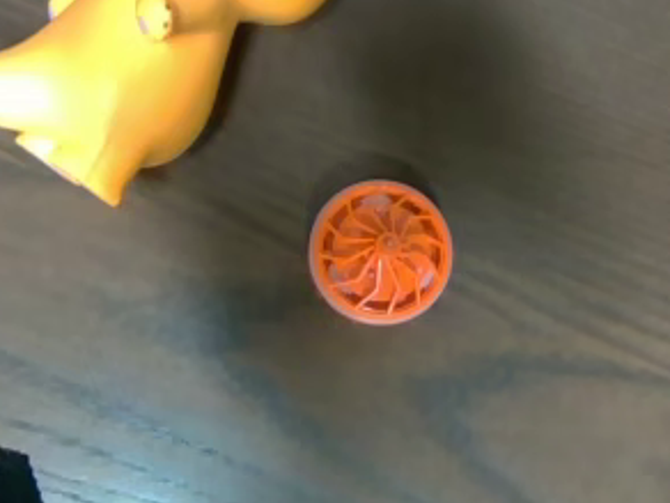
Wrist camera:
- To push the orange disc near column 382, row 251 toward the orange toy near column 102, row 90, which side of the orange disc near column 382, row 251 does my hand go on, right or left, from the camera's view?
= right
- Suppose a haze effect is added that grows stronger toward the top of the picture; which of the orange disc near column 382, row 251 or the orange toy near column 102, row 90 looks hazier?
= the orange toy
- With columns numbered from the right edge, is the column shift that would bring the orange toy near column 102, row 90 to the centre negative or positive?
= negative
